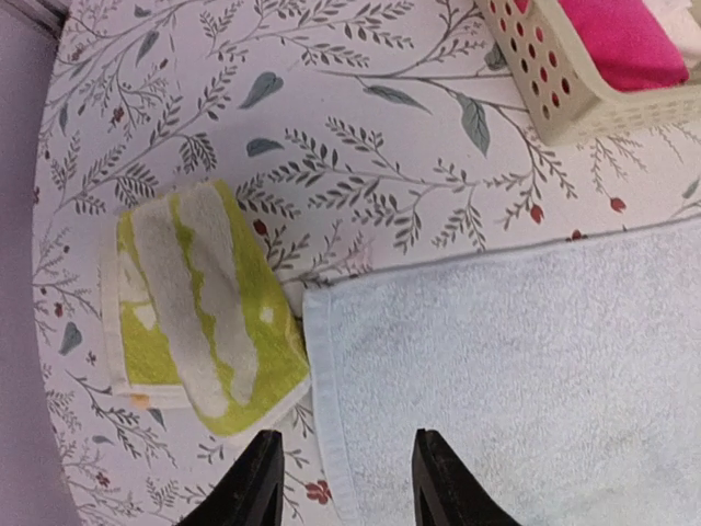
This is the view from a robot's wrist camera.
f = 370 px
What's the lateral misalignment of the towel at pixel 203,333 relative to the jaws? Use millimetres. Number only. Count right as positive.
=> -64
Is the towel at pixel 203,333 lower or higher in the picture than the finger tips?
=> higher
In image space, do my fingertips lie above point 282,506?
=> yes
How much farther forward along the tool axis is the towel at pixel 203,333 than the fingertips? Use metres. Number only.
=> 0.062
